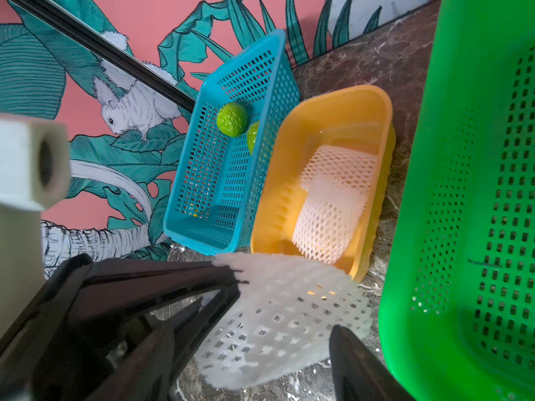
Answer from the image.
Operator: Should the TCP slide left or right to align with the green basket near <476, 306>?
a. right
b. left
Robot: a
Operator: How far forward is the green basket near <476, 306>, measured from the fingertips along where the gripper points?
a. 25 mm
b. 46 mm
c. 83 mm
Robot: c
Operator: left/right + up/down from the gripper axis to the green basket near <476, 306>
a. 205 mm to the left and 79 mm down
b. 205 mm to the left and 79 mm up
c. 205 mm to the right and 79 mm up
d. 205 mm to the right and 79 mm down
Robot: d
